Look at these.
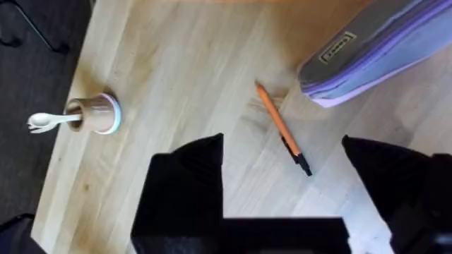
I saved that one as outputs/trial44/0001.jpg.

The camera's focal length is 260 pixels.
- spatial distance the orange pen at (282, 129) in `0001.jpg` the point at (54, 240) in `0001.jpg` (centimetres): 63
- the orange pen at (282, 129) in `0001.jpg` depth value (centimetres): 37
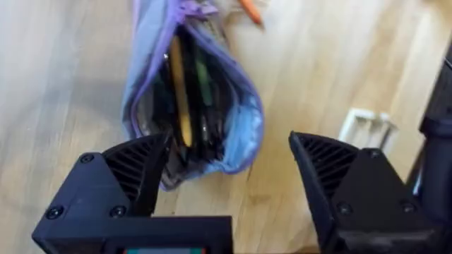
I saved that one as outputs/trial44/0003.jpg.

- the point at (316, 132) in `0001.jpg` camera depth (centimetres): 36
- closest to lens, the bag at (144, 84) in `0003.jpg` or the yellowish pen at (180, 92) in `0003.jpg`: bag
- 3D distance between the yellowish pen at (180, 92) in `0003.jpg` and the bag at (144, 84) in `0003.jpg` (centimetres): 5
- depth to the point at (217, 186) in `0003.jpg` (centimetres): 34
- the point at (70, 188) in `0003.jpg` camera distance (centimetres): 12
